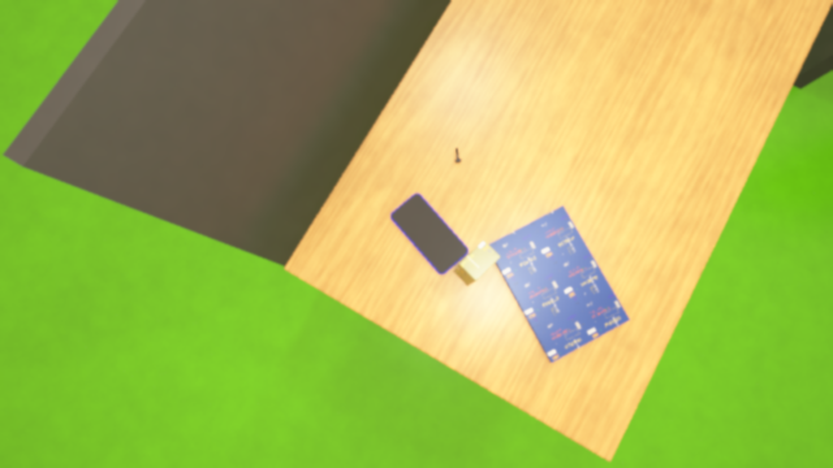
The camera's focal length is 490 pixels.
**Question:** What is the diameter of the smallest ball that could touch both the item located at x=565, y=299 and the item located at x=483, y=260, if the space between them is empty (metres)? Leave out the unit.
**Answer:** 0.01

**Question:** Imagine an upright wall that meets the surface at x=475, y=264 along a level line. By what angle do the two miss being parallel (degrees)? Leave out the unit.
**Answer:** 90

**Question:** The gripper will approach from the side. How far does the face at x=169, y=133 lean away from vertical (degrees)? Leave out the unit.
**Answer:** 0

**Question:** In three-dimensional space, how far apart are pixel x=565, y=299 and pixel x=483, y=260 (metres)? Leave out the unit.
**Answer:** 0.20

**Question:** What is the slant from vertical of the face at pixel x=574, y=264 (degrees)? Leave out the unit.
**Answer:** 90

